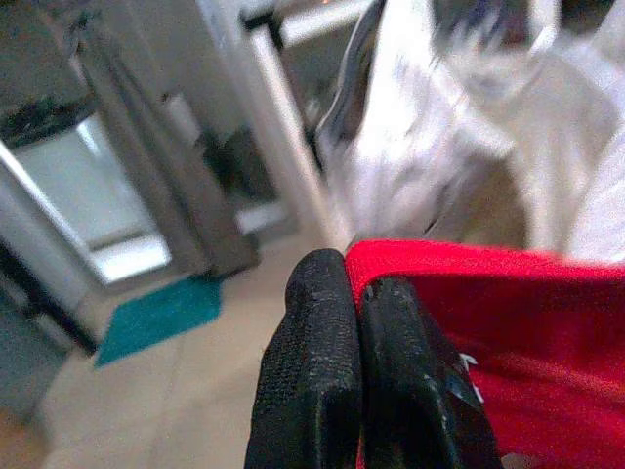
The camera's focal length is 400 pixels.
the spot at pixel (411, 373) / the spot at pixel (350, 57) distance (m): 0.49
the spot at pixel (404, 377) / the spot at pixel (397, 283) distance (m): 0.02
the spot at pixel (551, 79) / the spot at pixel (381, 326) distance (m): 0.42
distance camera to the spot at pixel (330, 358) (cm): 6
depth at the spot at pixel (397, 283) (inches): 3
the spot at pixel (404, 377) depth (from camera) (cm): 6
